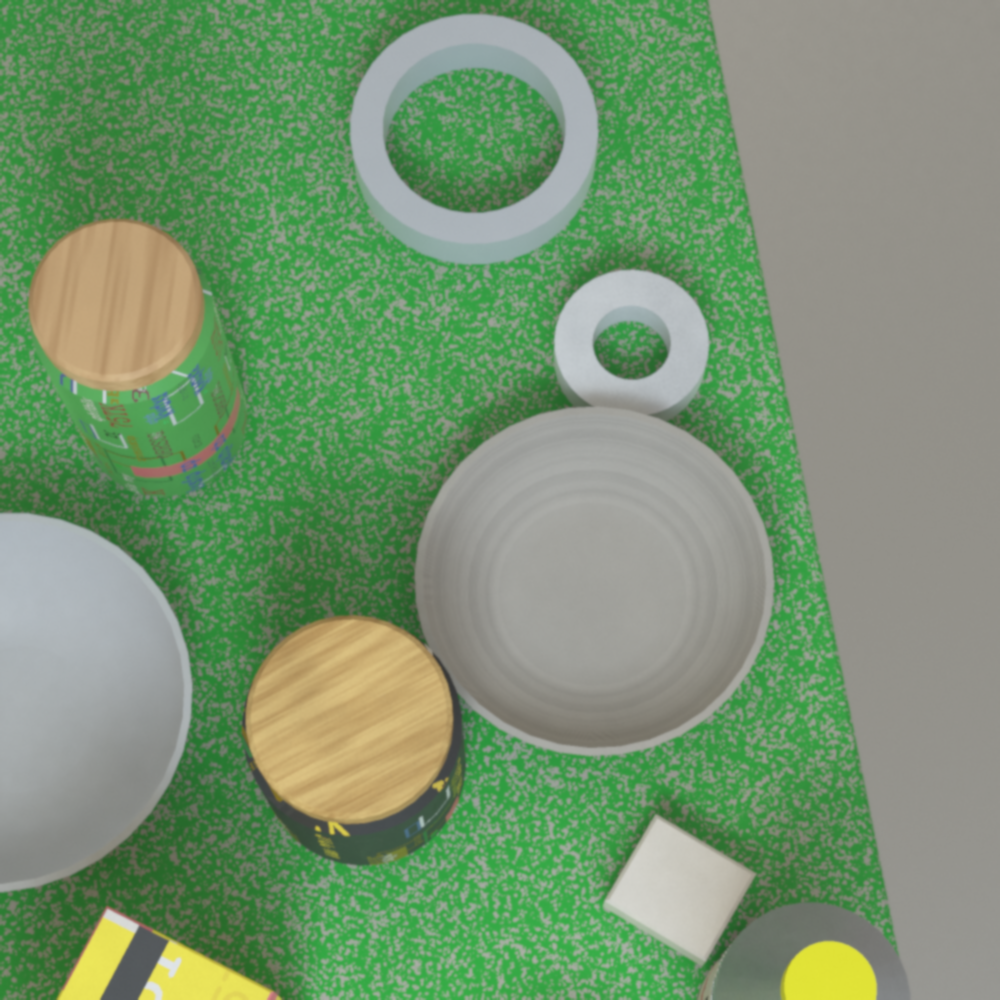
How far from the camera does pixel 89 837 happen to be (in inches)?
39.91

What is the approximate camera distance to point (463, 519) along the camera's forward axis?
1.053 m

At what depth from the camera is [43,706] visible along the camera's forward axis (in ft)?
3.435

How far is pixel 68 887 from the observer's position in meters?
1.032

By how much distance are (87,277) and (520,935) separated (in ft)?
1.005

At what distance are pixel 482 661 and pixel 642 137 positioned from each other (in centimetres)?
23.9

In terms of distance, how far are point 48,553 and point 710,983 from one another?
12.26 inches

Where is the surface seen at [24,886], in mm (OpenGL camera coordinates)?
(-178, -145, -986)

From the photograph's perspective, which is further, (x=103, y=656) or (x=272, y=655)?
(x=103, y=656)

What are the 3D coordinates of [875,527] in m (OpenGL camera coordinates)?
(0.250, -0.018, -1.752)

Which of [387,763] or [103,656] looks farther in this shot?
[103,656]

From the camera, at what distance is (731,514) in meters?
1.049

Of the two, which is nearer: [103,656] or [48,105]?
[103,656]

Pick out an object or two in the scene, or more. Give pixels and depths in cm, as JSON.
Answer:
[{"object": "block", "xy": [679, 890], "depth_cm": 101.0}, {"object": "bowl", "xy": [594, 581], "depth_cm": 106.0}]

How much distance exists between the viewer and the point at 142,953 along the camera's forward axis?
86.7 cm

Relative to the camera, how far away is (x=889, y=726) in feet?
5.631

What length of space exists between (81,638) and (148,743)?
2.17 inches

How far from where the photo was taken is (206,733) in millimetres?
1048
